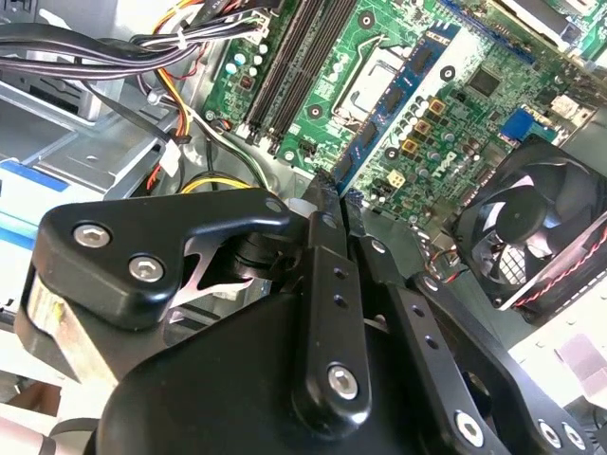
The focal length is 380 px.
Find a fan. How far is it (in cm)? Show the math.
Location: (542, 198)
Edge pixels: (471, 270), (577, 161)
Apparent size = sqrt((577 - 471)**2 + (270 - 161)**2) = 152 px
True size ~ 9.3 cm
Depth = focal length * true size / apparent size = 380 * 9.3 / 152 = 23.3 cm
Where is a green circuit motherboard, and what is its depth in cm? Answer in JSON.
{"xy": [443, 149], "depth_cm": 31.8}
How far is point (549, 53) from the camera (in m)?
0.222
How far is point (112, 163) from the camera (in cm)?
19.8
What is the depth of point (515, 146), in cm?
31.1
